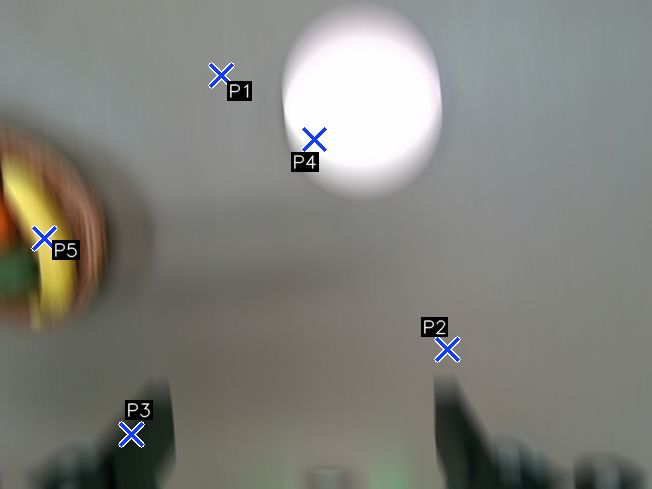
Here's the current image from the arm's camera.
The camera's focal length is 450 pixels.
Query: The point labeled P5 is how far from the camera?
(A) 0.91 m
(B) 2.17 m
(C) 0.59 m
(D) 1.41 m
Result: (C) 0.59 m
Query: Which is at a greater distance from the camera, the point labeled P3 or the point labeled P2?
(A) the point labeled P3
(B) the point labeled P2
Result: (B) the point labeled P2
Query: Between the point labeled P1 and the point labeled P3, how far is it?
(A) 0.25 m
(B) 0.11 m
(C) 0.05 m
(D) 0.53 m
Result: (D) 0.53 m
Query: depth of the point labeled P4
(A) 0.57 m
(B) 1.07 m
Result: (A) 0.57 m
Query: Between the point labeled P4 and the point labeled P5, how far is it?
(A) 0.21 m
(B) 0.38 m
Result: (B) 0.38 m
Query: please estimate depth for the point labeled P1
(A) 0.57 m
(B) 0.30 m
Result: (A) 0.57 m
